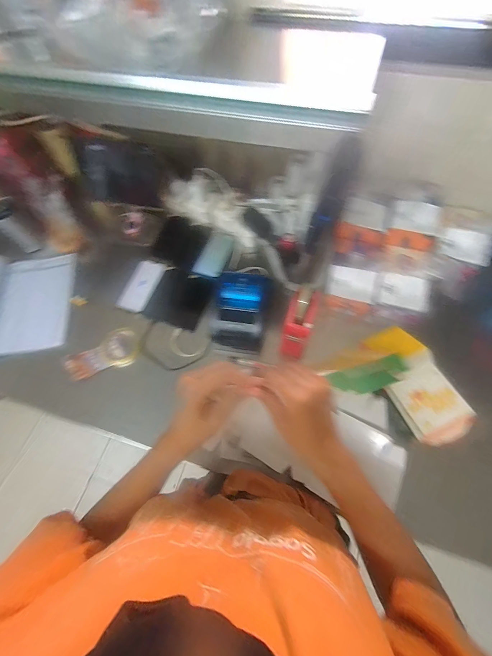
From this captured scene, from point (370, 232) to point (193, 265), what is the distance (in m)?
0.475

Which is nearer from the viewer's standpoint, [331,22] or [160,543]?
[160,543]

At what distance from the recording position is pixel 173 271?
813mm

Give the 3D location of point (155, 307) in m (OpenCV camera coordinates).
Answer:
(-0.252, -0.058, 0.778)

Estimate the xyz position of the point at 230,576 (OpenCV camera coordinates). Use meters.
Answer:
(-0.013, 0.201, 0.226)

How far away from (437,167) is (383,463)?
0.741m

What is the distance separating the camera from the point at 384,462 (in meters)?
0.529

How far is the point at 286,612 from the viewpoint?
0.684 ft

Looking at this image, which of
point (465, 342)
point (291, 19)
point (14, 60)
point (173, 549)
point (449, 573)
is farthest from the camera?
point (449, 573)

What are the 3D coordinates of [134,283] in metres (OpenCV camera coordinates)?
(-0.310, -0.124, 0.778)

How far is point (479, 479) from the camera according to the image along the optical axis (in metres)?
0.987

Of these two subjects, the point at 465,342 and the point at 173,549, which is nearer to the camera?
the point at 173,549

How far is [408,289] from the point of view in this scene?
65.6 cm

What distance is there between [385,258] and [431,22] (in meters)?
0.463

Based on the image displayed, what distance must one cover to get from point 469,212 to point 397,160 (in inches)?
9.02

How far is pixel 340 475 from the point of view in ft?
1.021

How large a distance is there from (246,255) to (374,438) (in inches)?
22.04

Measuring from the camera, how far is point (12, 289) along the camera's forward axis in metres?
0.754

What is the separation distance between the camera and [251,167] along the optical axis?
95.7 cm

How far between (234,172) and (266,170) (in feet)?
0.376

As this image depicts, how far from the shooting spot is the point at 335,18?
56.4 cm

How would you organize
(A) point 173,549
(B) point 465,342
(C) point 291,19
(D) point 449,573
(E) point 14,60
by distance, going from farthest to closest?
(D) point 449,573 → (B) point 465,342 → (E) point 14,60 → (C) point 291,19 → (A) point 173,549
